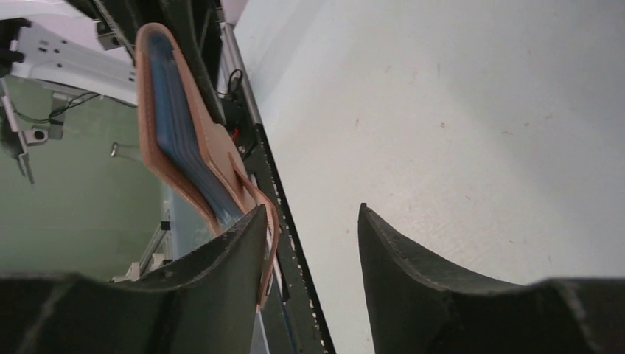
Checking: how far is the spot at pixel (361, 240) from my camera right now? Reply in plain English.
Seen from the camera, the spot at pixel (361, 240) lies at a depth of 139 mm.

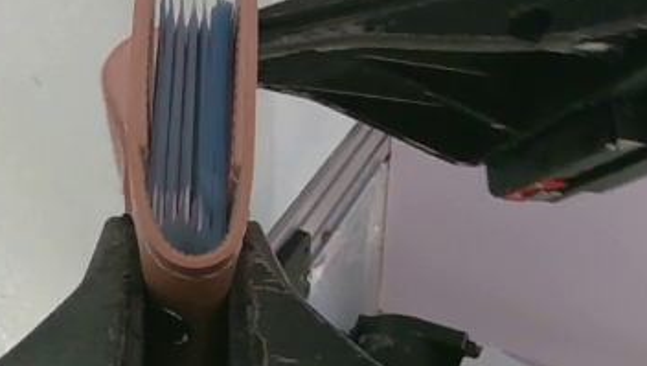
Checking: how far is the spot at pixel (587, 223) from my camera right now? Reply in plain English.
Seen from the camera, the spot at pixel (587, 223) lies at a depth of 767 mm.

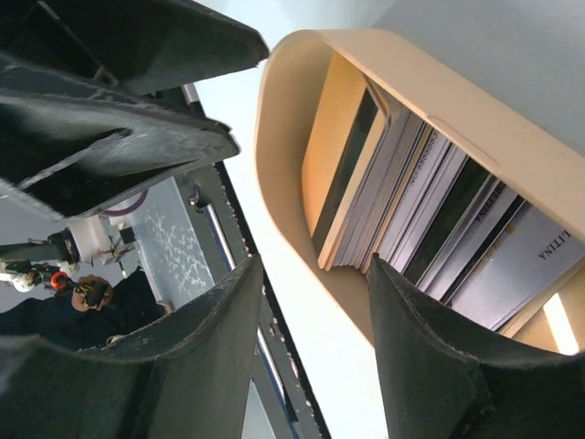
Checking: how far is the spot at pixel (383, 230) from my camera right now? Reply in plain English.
Seen from the camera, the spot at pixel (383, 230) lies at a depth of 158 mm.

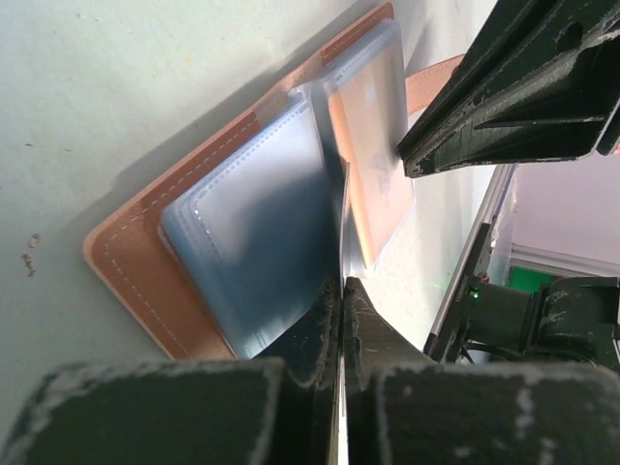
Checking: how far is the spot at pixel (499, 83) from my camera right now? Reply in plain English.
Seen from the camera, the spot at pixel (499, 83) lies at a depth of 148 mm.

